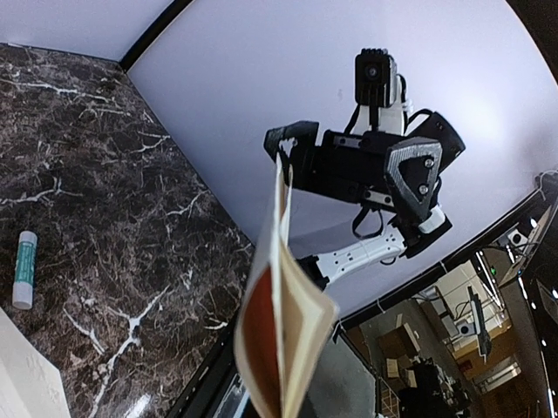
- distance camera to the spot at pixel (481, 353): 0.501m
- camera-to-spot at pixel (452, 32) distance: 0.547m
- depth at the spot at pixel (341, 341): 0.792m
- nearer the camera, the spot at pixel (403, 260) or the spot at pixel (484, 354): The spot at pixel (484, 354)
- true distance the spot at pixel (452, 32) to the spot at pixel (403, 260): 0.599m
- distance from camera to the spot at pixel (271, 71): 0.697m
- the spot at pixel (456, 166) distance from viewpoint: 0.630m
